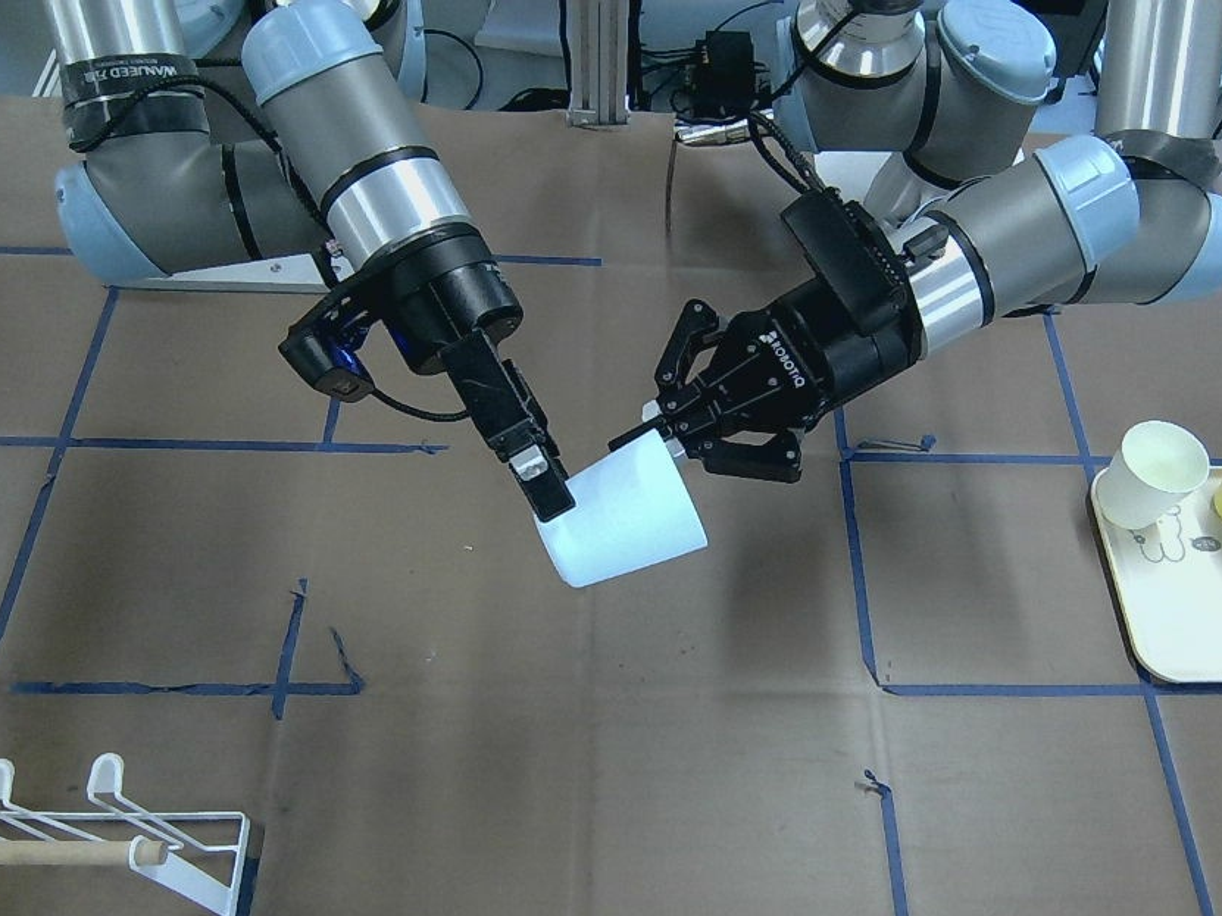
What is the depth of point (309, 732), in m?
0.827
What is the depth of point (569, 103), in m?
1.168
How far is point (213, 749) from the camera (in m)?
0.814
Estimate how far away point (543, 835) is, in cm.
79.4
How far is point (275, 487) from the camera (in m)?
0.939
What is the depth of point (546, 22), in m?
2.307
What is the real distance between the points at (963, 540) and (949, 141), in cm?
38.4
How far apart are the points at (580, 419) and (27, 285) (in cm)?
58.5
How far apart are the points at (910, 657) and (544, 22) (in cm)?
197.0
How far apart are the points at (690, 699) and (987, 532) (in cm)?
32.4
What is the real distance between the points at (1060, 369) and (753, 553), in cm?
39.2
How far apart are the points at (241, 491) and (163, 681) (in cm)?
18.6
